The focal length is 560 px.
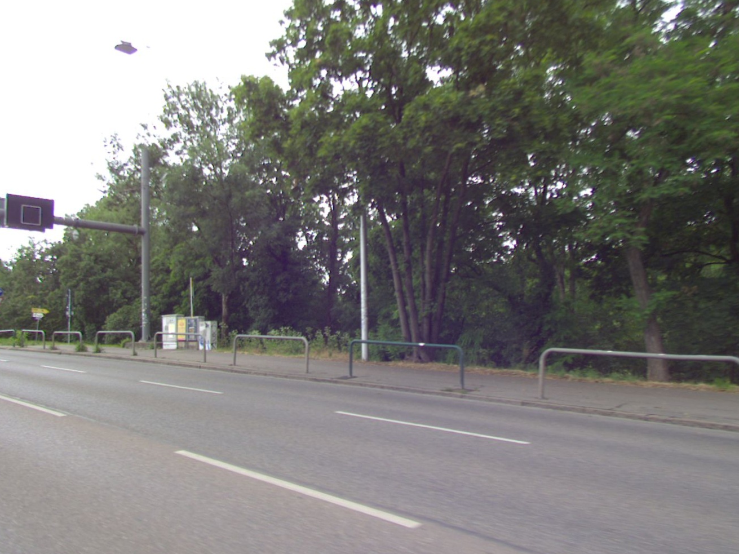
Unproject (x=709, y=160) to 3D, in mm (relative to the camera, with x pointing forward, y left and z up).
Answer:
(10323, -5813, 1945)

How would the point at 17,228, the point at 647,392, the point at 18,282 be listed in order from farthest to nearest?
the point at 18,282, the point at 17,228, the point at 647,392

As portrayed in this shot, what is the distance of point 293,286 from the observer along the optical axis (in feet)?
114

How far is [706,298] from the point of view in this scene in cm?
1482

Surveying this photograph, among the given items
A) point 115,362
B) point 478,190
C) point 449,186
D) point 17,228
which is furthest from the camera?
point 17,228

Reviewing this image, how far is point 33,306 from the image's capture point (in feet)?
151

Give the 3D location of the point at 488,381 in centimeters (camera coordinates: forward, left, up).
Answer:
(1271, -261, -226)

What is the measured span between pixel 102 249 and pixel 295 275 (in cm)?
1738

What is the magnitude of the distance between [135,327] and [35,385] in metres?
17.4

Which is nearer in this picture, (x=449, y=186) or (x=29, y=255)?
(x=449, y=186)

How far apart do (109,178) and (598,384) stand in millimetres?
26285

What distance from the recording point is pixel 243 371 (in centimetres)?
1522

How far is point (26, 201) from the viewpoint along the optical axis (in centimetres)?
2115

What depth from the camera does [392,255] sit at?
16882mm

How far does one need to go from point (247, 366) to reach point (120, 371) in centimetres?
369

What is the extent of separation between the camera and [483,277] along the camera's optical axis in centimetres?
1936

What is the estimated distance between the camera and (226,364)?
55.1 feet

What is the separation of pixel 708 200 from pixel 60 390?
635 inches

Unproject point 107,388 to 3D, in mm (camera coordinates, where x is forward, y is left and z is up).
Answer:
(11454, 5564, -2306)

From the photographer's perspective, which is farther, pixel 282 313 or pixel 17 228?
pixel 282 313

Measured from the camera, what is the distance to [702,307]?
49.2 feet

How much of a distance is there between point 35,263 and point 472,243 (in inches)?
1624

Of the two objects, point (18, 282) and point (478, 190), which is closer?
point (478, 190)
